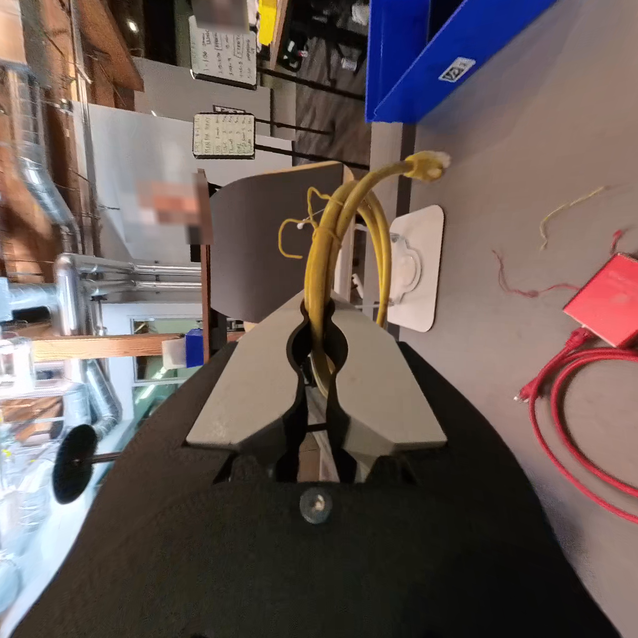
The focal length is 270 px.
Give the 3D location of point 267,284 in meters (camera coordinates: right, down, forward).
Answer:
(-0.102, -0.070, 0.537)

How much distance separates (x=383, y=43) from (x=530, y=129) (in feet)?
1.119

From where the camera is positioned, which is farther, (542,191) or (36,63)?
(36,63)

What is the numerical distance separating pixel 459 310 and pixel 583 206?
0.628ft

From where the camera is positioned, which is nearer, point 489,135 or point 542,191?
point 542,191

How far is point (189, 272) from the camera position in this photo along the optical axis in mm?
4184

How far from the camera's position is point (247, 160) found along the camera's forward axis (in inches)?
167.40

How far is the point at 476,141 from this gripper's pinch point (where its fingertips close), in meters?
0.411

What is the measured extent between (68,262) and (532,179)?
11.138 ft

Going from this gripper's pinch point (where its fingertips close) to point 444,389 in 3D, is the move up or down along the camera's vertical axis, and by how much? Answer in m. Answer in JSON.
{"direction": "down", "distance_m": 0.036}

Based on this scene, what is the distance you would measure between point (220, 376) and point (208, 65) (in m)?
1.931

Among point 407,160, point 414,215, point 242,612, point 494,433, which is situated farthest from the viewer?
point 414,215

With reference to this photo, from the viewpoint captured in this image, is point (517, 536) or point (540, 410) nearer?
point (517, 536)

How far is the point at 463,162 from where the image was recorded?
415mm

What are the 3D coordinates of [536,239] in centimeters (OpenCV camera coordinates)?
(25.7, -9.4, 31.7)

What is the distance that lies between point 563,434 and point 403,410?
337mm

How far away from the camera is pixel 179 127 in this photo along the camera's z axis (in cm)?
396.1

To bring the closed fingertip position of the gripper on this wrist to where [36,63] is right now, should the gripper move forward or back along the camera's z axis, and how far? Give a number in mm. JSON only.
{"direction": "forward", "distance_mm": 2182}

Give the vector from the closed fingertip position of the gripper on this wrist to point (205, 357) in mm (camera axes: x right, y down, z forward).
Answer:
(-697, 253, 1492)

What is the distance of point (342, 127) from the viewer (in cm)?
263.9

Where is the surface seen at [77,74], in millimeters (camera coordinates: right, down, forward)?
(-3026, -3059, 3351)

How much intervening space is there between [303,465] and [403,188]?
11.433 feet

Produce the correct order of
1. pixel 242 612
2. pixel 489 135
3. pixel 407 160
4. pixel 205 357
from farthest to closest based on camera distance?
pixel 205 357, pixel 489 135, pixel 407 160, pixel 242 612

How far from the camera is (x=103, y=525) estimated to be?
0.050 meters

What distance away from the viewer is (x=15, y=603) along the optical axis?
2.544 metres

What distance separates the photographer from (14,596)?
7.348 feet

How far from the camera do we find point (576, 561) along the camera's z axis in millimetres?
282
